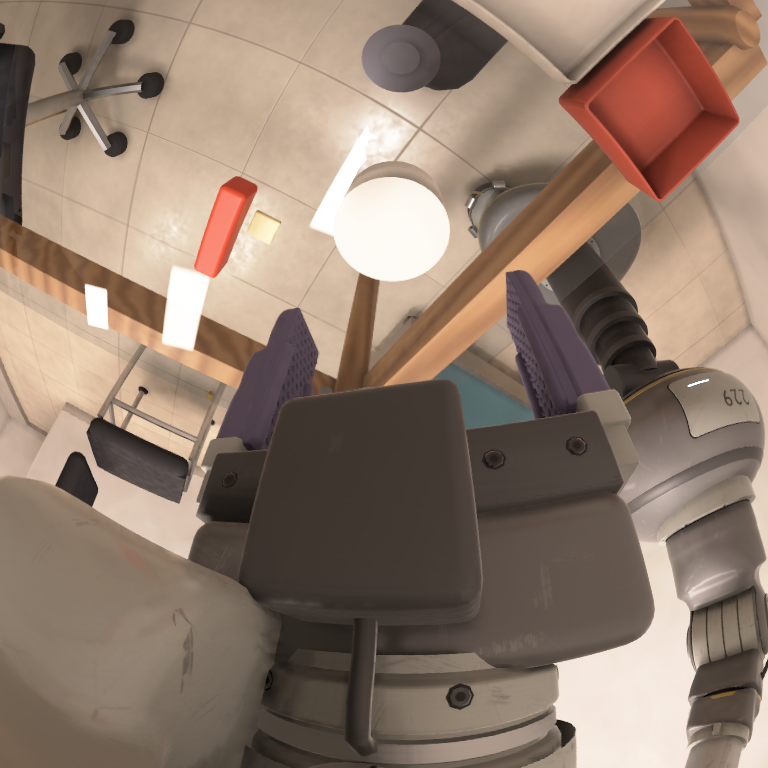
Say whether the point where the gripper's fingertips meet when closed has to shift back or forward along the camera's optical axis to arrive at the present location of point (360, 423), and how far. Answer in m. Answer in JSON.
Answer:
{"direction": "back", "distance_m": 0.102}

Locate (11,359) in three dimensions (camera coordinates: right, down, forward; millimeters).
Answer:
(-2937, -193, 1667)

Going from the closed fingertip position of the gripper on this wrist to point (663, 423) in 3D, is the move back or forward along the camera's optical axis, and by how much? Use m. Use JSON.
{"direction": "forward", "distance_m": 0.184}

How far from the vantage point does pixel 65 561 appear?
0.021m

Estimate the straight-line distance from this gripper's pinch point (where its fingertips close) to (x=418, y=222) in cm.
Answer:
13.0

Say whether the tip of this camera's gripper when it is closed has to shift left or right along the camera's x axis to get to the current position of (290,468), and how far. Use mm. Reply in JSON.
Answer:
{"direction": "left", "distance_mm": 23}

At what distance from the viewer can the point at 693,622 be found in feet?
0.812

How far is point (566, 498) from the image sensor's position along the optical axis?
58 mm

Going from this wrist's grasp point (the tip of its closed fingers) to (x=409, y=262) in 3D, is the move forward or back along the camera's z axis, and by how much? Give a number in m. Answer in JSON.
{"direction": "forward", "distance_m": 0.119}

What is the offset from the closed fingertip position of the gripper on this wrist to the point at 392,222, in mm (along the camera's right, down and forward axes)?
(-3, -91, 94)

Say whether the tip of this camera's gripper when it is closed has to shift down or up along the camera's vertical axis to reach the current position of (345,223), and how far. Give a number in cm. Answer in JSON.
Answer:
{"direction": "up", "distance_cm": 9.1}

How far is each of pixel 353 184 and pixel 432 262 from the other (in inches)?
3.65

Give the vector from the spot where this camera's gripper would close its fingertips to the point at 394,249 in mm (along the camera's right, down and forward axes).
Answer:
(-1, -75, 111)

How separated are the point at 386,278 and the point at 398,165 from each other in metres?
0.097

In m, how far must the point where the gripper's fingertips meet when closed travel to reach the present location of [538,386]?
0.068

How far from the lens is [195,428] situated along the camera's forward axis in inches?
80.95

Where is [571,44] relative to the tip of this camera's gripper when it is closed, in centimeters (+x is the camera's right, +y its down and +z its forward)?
(13.9, -23.8, 0.3)

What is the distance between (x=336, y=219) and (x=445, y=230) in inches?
3.29

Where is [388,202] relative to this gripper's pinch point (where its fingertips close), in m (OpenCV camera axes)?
(-0.006, -0.102, 0.082)

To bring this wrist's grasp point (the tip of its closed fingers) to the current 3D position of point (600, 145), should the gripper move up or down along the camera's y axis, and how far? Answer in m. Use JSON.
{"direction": "up", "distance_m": 0.174}
